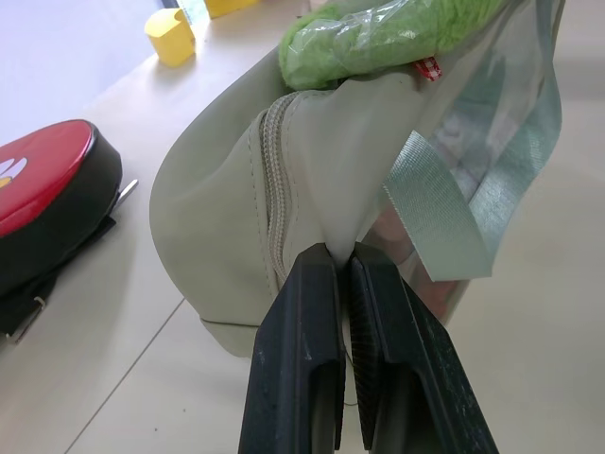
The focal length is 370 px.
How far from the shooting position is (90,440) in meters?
0.23

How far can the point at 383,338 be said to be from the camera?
0.206 ft

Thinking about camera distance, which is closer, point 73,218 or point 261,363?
point 261,363

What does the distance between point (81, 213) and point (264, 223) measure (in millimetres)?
244

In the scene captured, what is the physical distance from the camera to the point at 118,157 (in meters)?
0.35

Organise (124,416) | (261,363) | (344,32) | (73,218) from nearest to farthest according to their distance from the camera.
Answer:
(261,363)
(344,32)
(124,416)
(73,218)

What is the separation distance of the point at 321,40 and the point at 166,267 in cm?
9.9

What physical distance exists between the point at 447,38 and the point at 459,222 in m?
0.06

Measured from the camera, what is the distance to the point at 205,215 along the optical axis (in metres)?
0.13

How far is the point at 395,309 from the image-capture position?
0.221 ft

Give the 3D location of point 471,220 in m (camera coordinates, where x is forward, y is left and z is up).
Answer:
(0.125, -0.056, 0.003)

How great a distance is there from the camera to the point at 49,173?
11.61 inches

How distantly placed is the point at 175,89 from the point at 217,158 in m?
0.45

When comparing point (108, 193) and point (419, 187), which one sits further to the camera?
point (108, 193)

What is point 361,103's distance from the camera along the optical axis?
102mm

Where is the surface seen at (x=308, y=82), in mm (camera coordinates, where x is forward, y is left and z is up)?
(118, -1, 47)

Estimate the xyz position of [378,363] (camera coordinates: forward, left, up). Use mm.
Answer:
(61, -12, -22)

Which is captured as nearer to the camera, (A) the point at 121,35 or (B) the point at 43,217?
(B) the point at 43,217

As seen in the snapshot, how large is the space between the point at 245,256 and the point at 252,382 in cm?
7.2

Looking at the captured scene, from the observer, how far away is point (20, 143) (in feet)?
1.20

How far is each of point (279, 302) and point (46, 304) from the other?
32.5 cm

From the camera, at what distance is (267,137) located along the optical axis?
0.11 m

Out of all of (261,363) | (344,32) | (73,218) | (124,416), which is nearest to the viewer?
(261,363)
